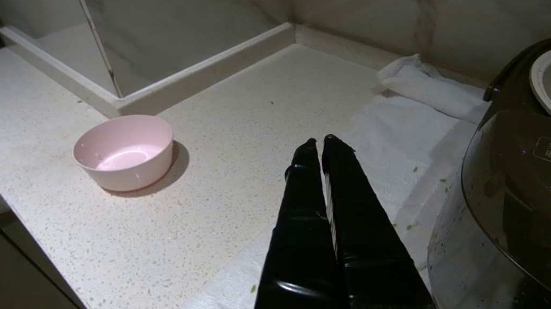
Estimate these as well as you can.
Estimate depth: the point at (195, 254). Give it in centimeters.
36.7 cm
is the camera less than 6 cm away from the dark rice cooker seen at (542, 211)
No
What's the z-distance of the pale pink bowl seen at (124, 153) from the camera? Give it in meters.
0.498 m
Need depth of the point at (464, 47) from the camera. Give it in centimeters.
54.6 cm
